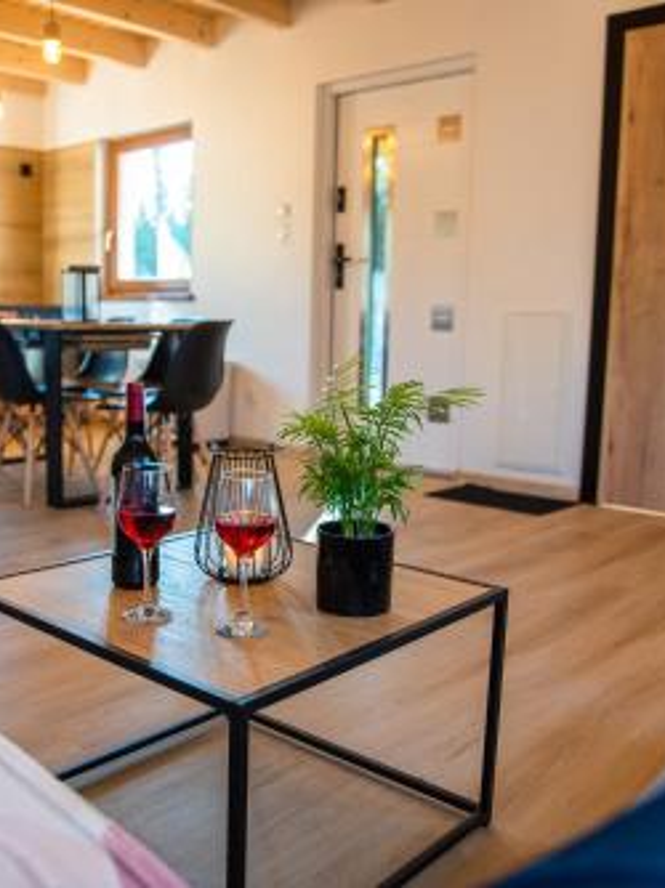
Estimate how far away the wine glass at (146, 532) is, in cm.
134.2
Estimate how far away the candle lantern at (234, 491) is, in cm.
154.7
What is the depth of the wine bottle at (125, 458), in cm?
155.2
